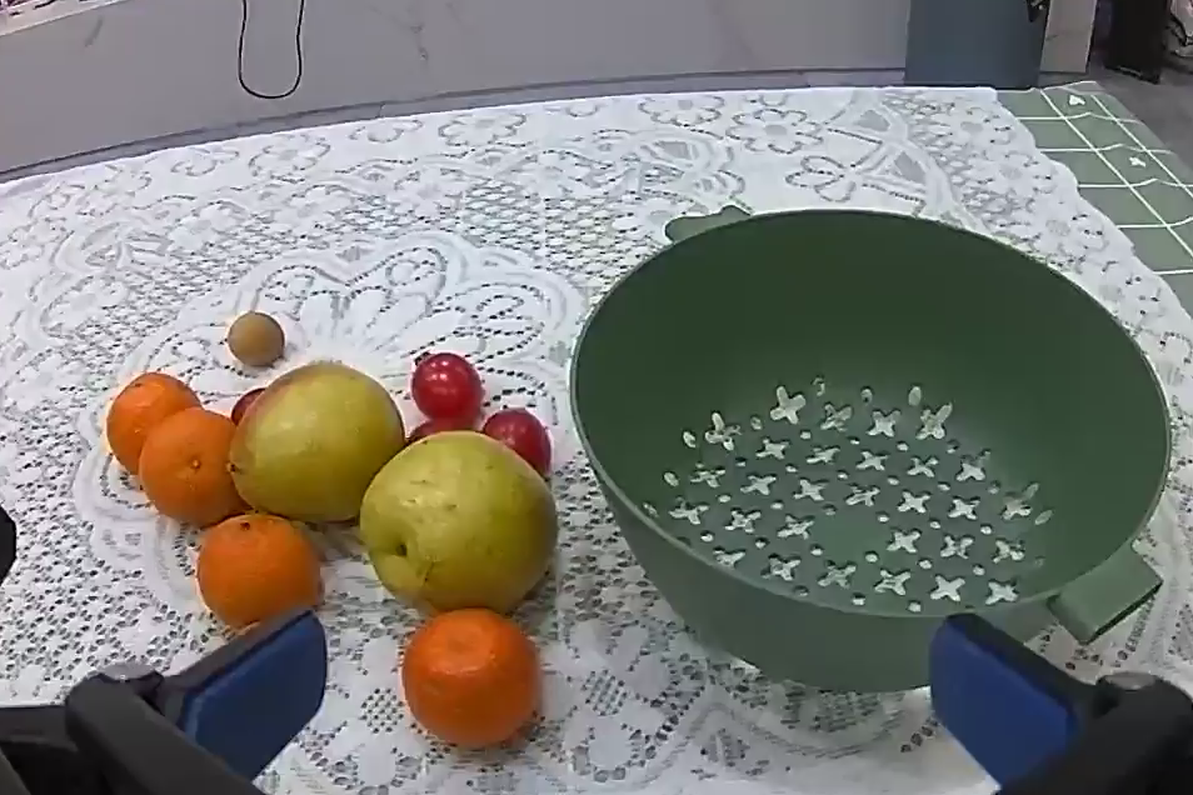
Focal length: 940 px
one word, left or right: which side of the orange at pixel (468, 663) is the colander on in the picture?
Right
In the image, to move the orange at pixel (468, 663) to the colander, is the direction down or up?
Up
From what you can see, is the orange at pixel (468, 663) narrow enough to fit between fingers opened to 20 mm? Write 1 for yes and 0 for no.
0
